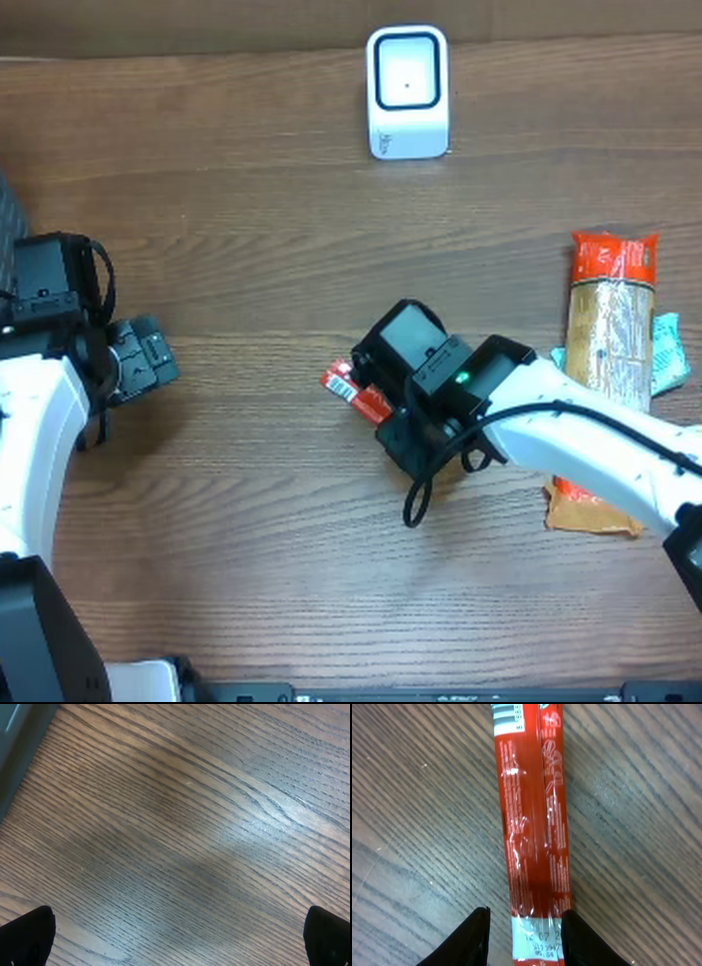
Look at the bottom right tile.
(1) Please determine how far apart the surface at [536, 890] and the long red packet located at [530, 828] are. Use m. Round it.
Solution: 0.03 metres
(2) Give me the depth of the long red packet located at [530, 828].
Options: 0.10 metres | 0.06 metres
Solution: 0.10 metres
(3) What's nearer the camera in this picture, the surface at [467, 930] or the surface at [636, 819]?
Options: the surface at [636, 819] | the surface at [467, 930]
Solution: the surface at [467, 930]
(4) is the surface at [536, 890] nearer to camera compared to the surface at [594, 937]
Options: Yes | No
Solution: No
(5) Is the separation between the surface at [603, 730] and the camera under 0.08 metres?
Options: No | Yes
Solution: No
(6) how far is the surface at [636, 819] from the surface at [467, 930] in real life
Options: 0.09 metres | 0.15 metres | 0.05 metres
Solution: 0.09 metres
